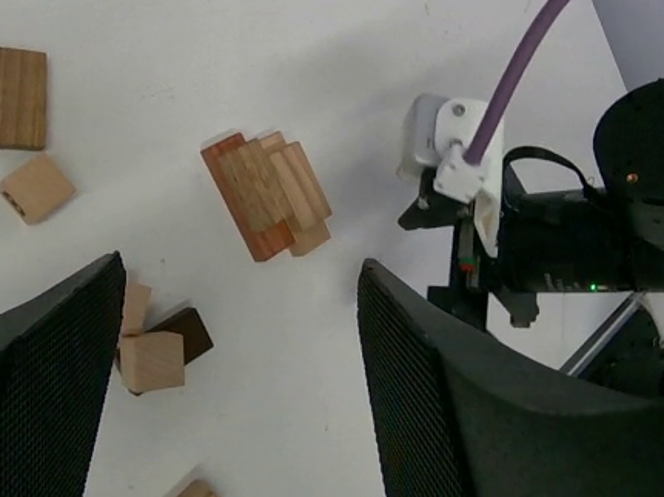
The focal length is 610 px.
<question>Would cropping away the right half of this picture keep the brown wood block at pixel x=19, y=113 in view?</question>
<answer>yes</answer>
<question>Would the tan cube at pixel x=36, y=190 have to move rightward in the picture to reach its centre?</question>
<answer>yes</answer>
